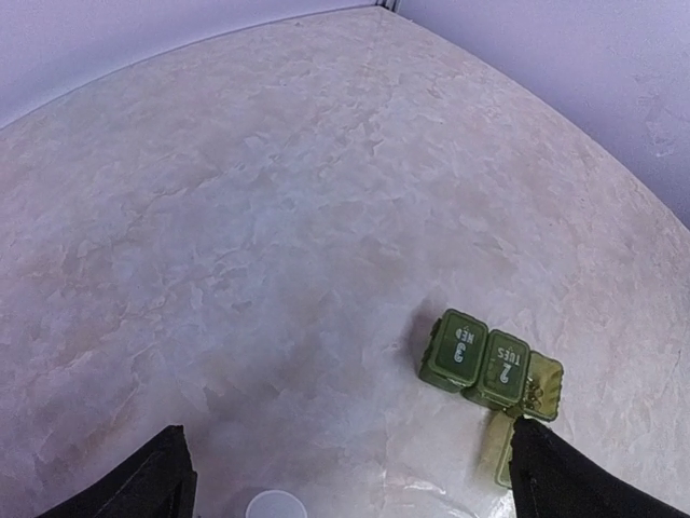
- What forward advance puts the fingertips level with the white cap? Reply in plain English.
- Estimated 2.6 cm.
- Where do I need to move, side to side and up and down, to be pointing at the white cap? Reply in plain English.
- Move 3.8 cm left and 8.8 cm down.
